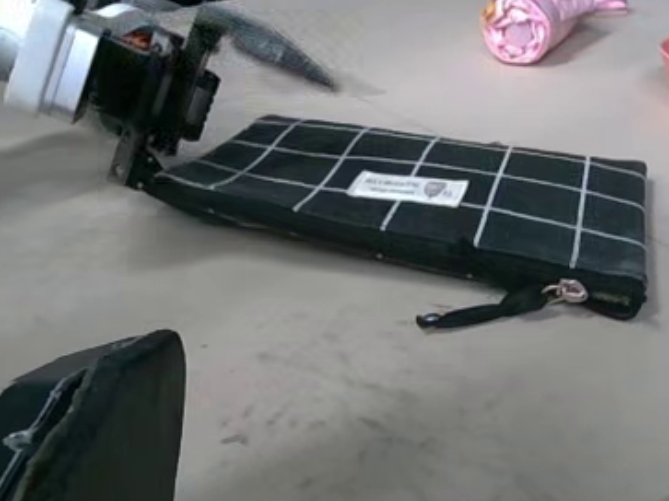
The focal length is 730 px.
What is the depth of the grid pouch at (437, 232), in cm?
34.0
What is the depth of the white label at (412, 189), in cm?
35.5
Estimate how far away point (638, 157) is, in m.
0.413
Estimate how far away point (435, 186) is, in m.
0.356
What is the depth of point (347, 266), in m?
0.325
